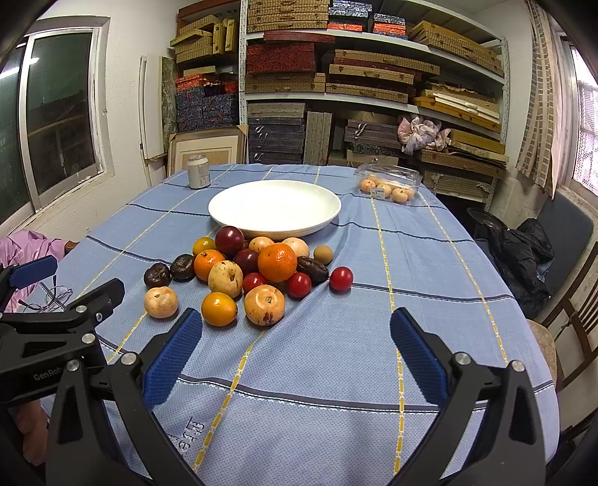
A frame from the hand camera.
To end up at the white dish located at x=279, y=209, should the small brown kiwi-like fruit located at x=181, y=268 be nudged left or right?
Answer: Right
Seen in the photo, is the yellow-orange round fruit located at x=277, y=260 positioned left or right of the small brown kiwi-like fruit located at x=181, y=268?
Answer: Right
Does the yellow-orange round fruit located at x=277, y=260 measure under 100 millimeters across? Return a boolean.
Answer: True
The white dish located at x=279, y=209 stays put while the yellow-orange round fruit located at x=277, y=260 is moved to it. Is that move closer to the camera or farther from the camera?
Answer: Farther
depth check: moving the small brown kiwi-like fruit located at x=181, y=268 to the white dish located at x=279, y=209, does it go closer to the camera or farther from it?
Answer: Farther
